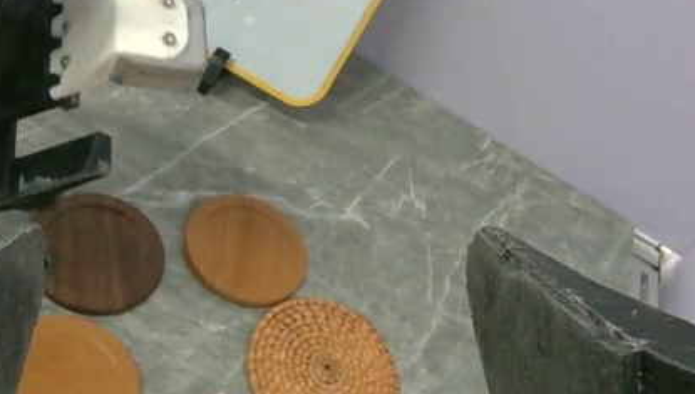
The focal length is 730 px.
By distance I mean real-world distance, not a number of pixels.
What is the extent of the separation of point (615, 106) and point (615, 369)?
2.086 ft

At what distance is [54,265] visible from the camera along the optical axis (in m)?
0.439

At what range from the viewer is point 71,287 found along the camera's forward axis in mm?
434

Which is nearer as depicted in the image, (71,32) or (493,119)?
(71,32)

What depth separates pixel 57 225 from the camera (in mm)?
456

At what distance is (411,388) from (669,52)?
36.4cm

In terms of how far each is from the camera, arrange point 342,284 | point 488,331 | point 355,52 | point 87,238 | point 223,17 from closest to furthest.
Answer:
point 488,331 < point 87,238 < point 342,284 < point 223,17 < point 355,52

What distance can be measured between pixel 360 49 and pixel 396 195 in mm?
179

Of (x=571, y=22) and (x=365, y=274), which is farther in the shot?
(x=571, y=22)

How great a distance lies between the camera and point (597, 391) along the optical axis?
91 mm

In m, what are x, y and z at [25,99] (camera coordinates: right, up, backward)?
(-0.151, 0.046, -0.327)

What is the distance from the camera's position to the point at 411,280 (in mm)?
567

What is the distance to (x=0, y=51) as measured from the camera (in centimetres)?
31.9

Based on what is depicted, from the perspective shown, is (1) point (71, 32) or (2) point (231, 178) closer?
(1) point (71, 32)

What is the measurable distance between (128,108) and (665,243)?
53.4 cm

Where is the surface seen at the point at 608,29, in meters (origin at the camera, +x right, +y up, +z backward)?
(0.224, 0.145, -0.638)

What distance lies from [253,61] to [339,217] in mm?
146

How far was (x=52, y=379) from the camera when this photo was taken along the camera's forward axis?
397mm

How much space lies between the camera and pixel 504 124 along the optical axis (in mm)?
722

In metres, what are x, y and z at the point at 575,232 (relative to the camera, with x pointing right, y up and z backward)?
(0.207, -0.031, -0.690)

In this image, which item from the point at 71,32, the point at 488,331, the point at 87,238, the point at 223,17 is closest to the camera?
the point at 488,331

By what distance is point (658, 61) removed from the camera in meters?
0.641

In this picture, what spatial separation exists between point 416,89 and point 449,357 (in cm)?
29.1
